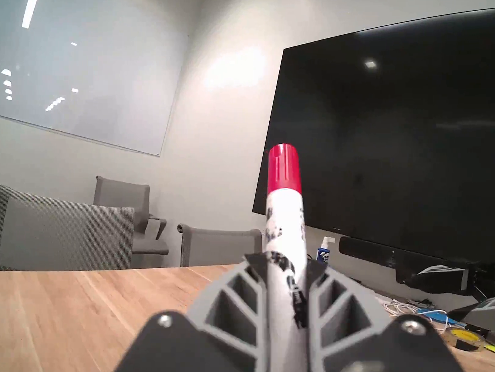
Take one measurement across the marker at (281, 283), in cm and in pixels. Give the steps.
Real size ≈ 1.3 cm
Edge pixels: (267, 284), (304, 283)
Size in the image = √((304 − 267)² + (284 − 283)²) = 37 px
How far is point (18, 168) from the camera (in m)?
1.78
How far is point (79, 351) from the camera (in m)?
0.40
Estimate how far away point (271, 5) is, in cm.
201.2
